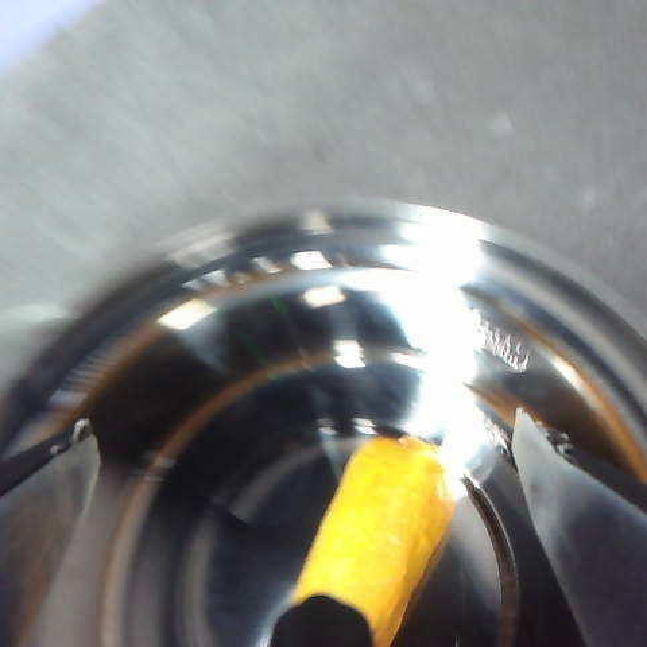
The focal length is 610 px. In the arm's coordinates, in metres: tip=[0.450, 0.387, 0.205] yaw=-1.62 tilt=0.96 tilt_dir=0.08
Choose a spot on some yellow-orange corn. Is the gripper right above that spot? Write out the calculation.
Yellow-orange corn: at (380, 526)
Where the gripper would land: (354, 540)
Gap right in the picture ≈ 0.010 m
Gap up in the picture ≈ 0.004 m
Picture right, in the arm's axes = (cos(yaw), sin(yaw)) = (cos(-1.62), sin(-1.62)) = (-0.049, -0.999)
Picture up, in the arm's axes = (-sin(yaw), cos(yaw)) = (0.999, -0.049)
Move = gap right × picture right + gap up × picture up = 0.010 × (-0.049, -0.999) + 0.004 × (0.999, -0.049) = (0.004, -0.010) m
Target = tip + move = (0.450, 0.387) + (0.004, -0.010) = (0.454, 0.377) m
Length of the move = √(0.004² + (-0.010)²) = 0.011 m
Lined up (within 0.02 m)? 0.011 < 0.02, so yes
